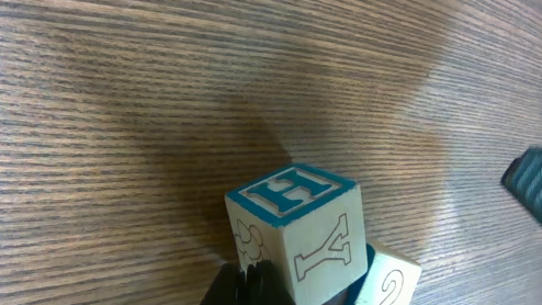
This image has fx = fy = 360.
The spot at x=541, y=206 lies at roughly 13.1 cm from the camera.
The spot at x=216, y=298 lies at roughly 7.0 cm from the camera.
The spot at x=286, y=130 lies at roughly 12.0 cm from the camera.
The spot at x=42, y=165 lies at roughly 8.0 cm from the camera.
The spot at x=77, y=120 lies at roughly 8.3 cm from the camera.
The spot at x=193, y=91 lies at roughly 9.9 cm from the camera.
